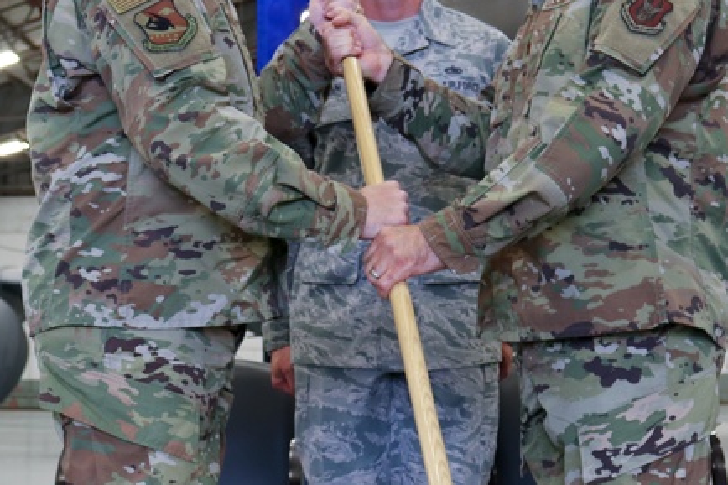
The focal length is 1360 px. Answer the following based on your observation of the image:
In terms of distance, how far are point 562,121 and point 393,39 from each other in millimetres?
1200

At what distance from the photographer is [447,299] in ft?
10.5

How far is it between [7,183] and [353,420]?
25.9m

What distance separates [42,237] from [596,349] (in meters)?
0.99

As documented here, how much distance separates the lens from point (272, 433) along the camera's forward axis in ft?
12.4

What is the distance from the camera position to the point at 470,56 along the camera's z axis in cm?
339

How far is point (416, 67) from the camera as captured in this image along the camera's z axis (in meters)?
3.11

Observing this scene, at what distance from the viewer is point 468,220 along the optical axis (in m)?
2.26

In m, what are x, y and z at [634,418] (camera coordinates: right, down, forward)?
(0.45, 0.29, 2.28)

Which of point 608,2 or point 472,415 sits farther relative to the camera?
point 472,415

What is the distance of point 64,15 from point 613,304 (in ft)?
3.56

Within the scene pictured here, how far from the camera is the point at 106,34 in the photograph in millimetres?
2325

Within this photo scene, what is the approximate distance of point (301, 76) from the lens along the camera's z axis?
293 cm

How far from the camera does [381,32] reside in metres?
3.42

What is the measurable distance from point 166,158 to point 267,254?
340mm

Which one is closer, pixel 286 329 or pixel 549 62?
pixel 549 62

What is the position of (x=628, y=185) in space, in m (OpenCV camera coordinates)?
(0.46, -0.10, 2.37)

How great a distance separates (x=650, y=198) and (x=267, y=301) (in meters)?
0.72

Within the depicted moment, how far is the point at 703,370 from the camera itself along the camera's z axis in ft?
7.72

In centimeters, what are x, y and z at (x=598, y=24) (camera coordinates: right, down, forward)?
(41, -38, 232)

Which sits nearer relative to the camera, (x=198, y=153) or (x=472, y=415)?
(x=198, y=153)
